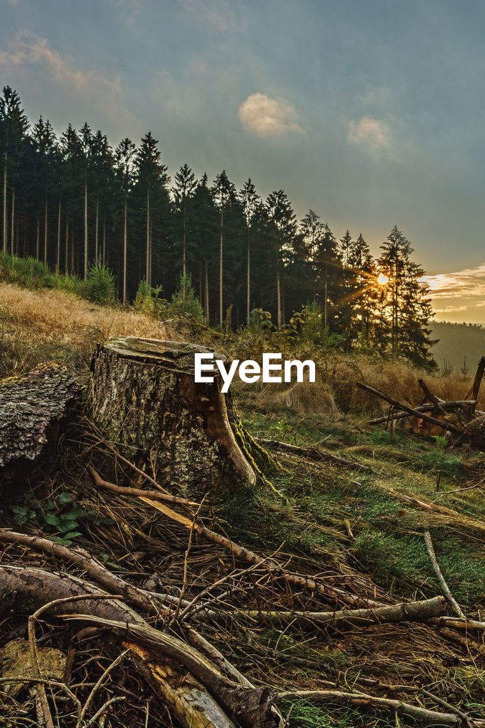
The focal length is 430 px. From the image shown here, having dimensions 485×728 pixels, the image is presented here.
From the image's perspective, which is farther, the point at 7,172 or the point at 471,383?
the point at 7,172

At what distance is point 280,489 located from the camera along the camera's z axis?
3.08 m

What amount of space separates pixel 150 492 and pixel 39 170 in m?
46.4

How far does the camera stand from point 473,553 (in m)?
2.57

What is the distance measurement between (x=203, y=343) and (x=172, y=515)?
8029 millimetres

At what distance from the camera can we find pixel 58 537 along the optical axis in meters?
2.05

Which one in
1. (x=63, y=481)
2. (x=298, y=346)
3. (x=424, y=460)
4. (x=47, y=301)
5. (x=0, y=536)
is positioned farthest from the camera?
(x=47, y=301)

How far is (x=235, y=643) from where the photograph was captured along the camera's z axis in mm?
1586

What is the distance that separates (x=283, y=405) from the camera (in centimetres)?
736

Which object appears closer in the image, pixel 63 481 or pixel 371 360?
pixel 63 481

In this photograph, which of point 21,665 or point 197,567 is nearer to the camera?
point 21,665

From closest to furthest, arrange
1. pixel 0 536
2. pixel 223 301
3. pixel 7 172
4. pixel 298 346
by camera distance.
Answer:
pixel 0 536
pixel 298 346
pixel 7 172
pixel 223 301

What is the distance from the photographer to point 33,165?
133ft

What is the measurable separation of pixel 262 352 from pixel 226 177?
35982mm

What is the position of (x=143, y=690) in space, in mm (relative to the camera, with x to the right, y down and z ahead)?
(-300, 993, 1291)

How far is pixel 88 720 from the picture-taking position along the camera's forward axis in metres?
1.15

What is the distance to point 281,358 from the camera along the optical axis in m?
9.56

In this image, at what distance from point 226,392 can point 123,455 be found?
2.70ft

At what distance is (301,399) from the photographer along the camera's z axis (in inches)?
300

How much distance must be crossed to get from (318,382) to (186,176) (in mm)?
37566

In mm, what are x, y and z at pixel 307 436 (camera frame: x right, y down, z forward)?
(849, 940, 5543)

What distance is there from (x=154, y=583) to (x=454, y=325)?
72280mm

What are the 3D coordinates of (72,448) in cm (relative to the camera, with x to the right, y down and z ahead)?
(-107, 53, 268)
